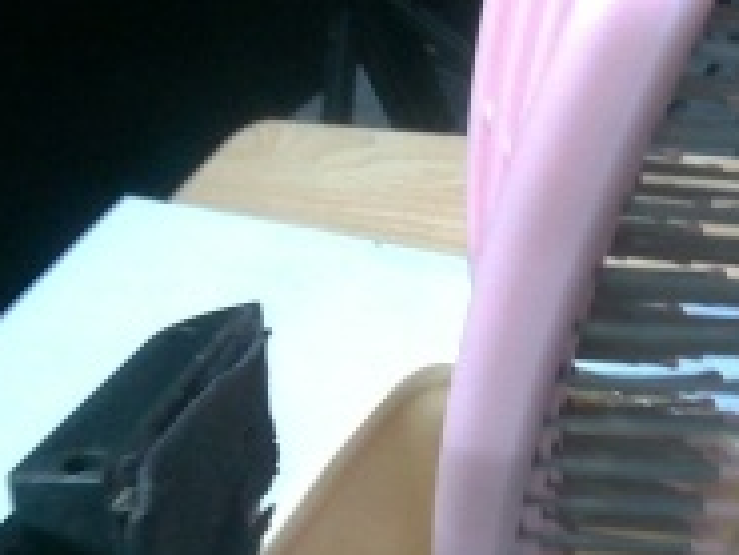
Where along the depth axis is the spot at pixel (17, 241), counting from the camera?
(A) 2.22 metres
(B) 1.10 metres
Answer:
B
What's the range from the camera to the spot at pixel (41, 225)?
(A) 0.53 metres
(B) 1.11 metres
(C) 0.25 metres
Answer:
B
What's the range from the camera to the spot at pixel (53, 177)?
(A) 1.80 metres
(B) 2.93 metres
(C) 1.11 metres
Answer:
C
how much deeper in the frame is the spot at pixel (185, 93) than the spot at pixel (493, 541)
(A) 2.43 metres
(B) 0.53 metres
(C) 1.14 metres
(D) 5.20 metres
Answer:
C
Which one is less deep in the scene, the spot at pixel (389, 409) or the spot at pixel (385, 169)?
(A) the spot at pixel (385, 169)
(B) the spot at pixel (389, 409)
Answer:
B
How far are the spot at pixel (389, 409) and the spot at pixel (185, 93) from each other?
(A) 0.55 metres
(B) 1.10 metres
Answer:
B
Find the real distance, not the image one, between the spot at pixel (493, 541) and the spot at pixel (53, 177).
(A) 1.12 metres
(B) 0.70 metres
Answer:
A
